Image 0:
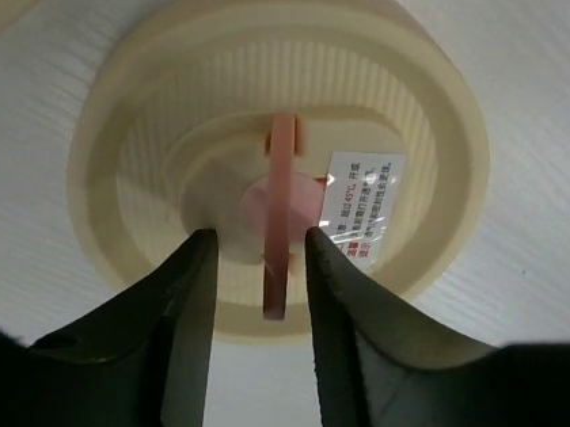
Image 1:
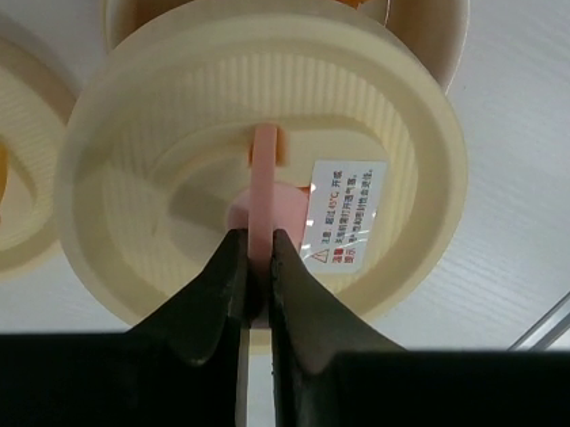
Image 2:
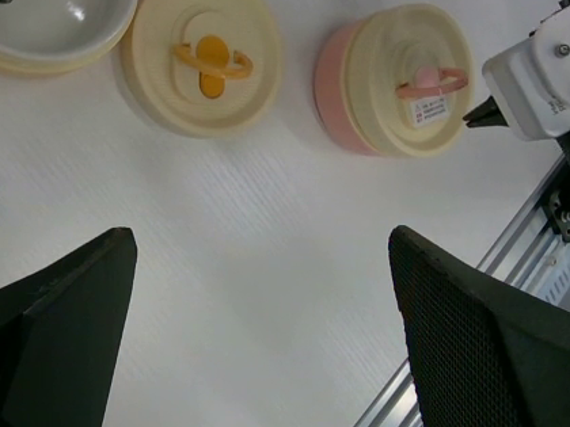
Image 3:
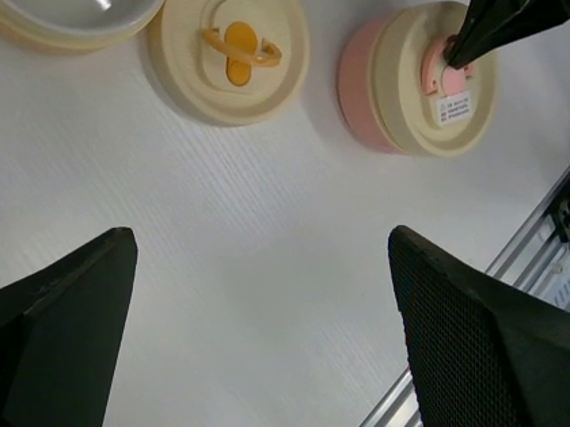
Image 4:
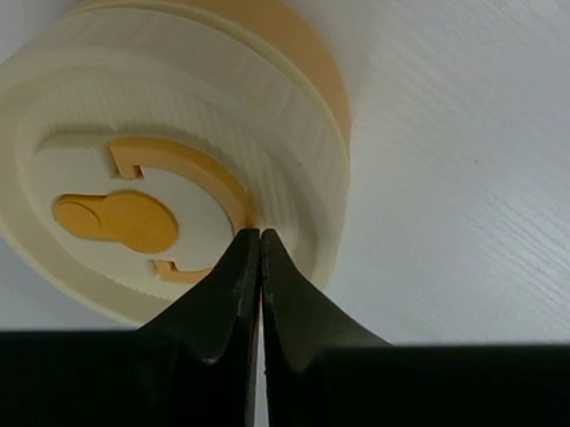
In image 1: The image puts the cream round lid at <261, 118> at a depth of 13 cm.
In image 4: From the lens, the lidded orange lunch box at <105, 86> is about 13 cm away.
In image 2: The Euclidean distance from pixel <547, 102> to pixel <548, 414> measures 18 cm.
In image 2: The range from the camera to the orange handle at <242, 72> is 34 cm.
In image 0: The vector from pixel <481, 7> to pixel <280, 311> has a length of 9 cm.
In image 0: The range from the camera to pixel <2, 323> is 19 cm.
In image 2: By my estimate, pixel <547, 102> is 22 cm from the camera.
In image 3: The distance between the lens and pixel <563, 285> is 64 cm.
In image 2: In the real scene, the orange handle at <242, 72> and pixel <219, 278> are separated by 15 cm, point to point.
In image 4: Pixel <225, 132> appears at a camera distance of 13 cm.
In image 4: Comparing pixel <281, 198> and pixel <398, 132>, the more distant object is pixel <398, 132>.
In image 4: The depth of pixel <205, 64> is 12 cm.
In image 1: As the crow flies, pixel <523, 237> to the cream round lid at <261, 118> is 21 cm.
